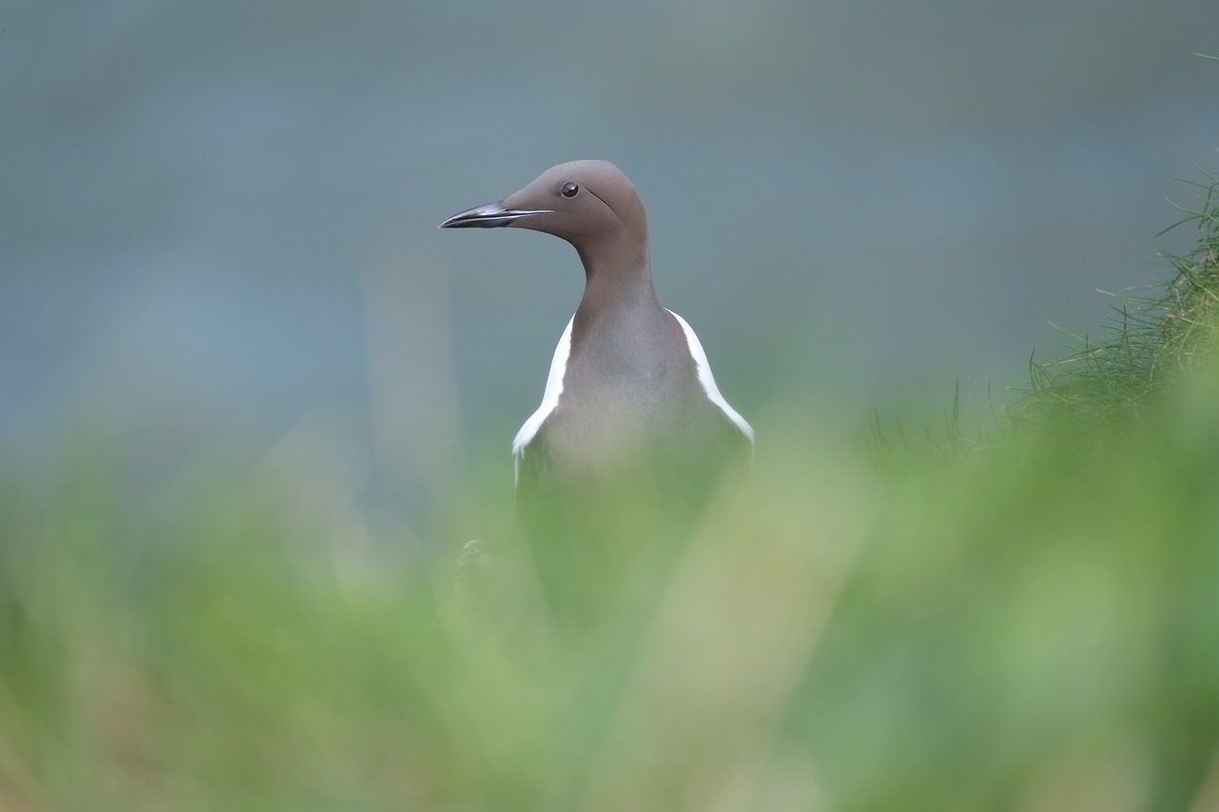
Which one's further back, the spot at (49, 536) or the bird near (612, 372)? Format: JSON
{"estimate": "bird near (612, 372)"}

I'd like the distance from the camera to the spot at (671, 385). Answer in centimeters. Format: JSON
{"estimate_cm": 107.9}

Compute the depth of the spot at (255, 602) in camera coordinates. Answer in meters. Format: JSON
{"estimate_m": 0.476}

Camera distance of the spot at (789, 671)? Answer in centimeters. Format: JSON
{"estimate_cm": 47.5}

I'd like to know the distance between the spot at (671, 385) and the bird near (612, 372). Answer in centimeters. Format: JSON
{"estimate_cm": 3.3}

